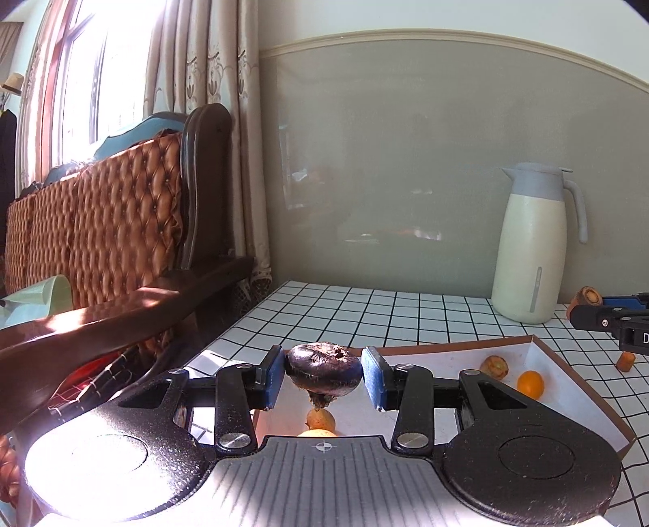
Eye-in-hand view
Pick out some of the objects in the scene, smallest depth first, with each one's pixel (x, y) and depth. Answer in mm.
- brown round fruit: [314, 433]; 220 mm
- white tray: [566, 393]; 241 mm
- brown round fruit: [321, 419]; 244 mm
- small orange object: [530, 383]; 260 mm
- brown round fruit: [495, 367]; 302 mm
- white thermos jug: [529, 268]; 412 mm
- beige curtain: [202, 52]; 523 mm
- brown leather sofa: [139, 236]; 536 mm

